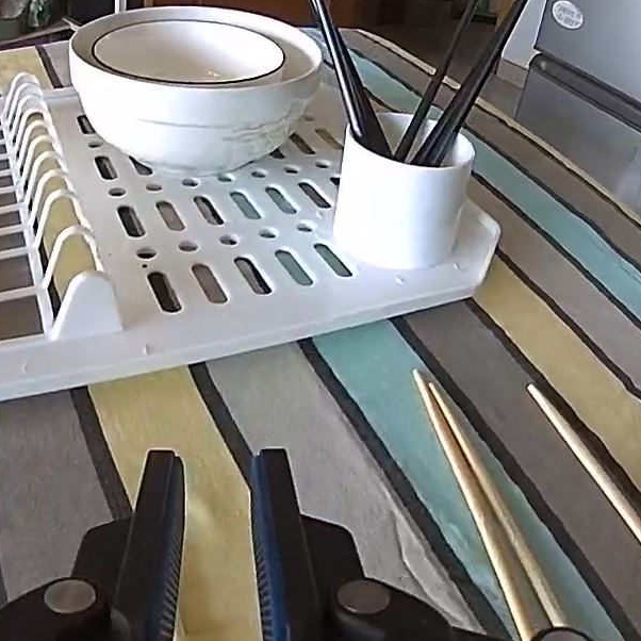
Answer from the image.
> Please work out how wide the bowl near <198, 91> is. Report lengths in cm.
13.5 cm
